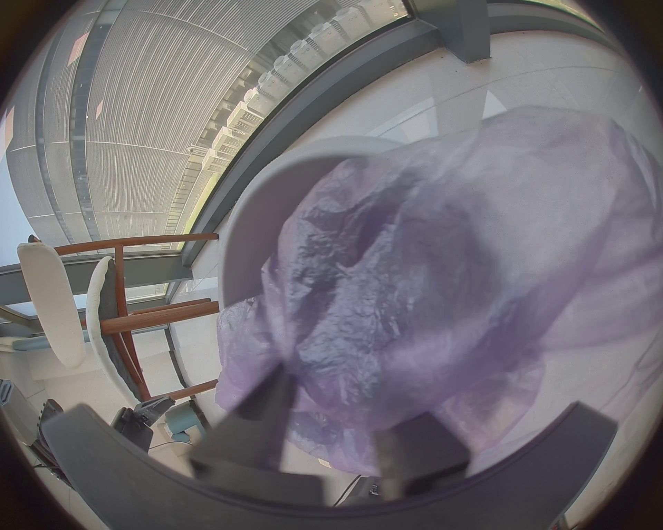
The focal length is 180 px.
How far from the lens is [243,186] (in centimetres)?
48.1

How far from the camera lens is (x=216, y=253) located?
67.4 centimetres
